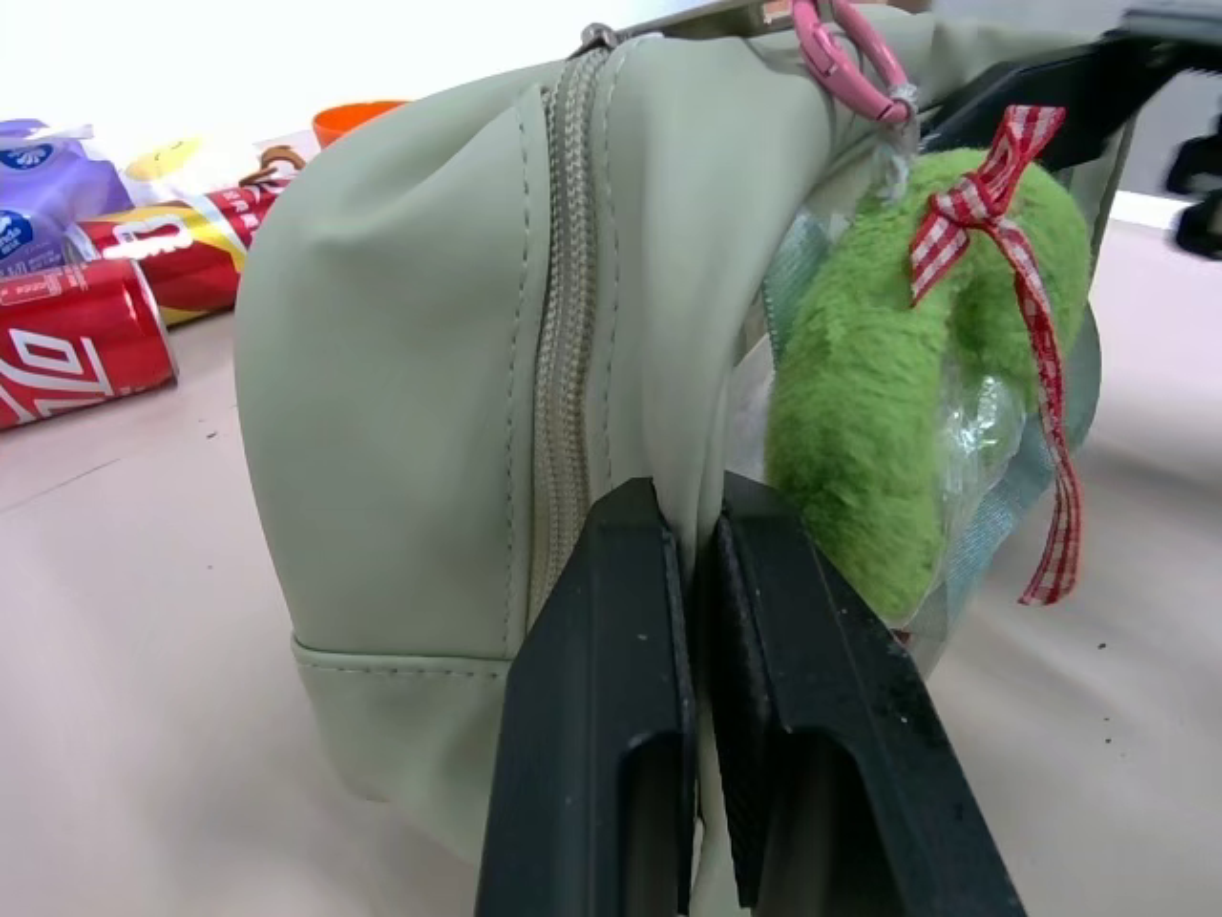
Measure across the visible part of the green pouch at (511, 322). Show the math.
Real size ~ 12.3 cm
Opposite edges: (324, 735), (640, 39)
Size in pixels = sqrt((640 - 324)**2 + (735 - 39)**2) = 764 px
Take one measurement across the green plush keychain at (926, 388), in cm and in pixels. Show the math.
Real size ~ 6.3 cm
Opposite edges: (919, 605), (935, 154)
Size in pixels = sqrt((935 - 919)**2 + (605 - 154)**2) = 451 px
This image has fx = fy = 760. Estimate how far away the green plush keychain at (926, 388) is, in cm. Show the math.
Distance from the camera = focal length * real size / size in pixels = 760 * 6.3 / 451 = 10.6 cm
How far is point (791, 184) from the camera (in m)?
0.09
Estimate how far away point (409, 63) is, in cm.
76.1
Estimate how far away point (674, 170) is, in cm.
9.2
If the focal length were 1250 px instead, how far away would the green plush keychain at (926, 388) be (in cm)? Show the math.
Distance from the camera = focal length * real size / size in pixels = 1250 * 6.3 / 451 = 17.5 cm
